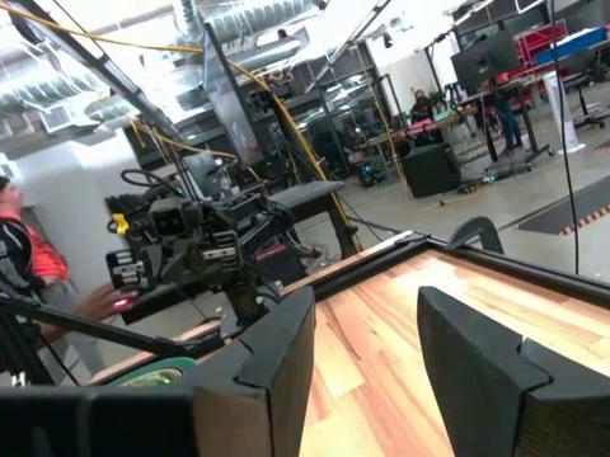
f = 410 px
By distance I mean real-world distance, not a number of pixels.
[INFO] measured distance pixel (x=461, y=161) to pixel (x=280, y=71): 2.5 meters
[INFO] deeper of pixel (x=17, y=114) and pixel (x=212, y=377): Pixel (x=17, y=114)
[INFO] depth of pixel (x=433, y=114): 4.8 meters
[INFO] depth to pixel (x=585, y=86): 4.7 meters
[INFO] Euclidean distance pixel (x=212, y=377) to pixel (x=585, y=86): 6.1 meters
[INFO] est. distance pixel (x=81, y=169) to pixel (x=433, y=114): 4.0 meters
